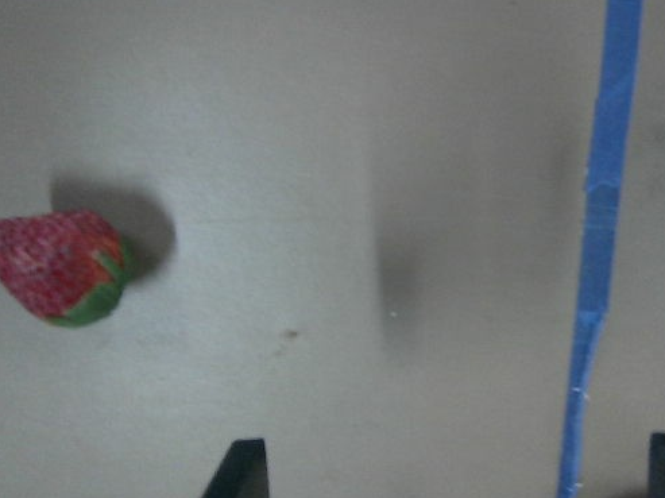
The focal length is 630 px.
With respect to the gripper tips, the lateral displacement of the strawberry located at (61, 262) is 10.2 cm left.
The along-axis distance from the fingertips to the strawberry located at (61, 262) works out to 0.6 cm.
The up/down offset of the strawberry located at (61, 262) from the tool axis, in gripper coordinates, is 4.7 cm up.
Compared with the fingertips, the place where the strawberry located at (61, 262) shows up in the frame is higher.
